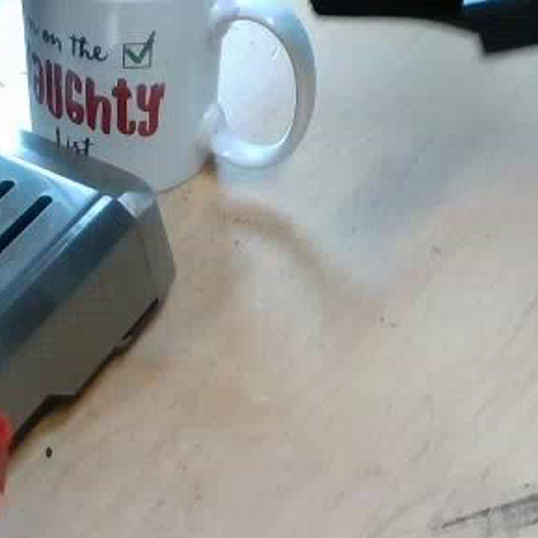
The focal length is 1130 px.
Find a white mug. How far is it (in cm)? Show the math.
Pixel: (118, 38)
Edge pixels: (26, 50), (305, 29)
Apparent size = sqrt((305 - 26)^2 + (50 - 29)^2) = 280 px
Actual size: about 10.9 cm
Depth = focal length * actual size / apparent size = 1130 * 10.9 / 280 = 44.0 cm
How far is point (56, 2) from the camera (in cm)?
41.6
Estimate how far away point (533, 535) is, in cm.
36.5
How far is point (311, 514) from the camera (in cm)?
36.8
